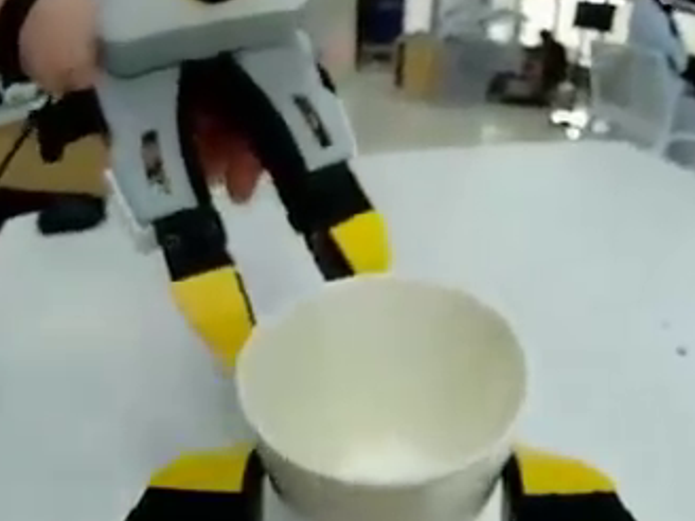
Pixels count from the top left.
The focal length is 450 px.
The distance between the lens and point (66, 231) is 45.4 cm.
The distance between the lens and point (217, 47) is 15.1 cm.
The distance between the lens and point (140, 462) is 21.2 cm.
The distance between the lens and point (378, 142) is 351.9 cm.
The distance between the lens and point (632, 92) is 153.8 cm.
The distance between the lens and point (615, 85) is 163.0 cm.
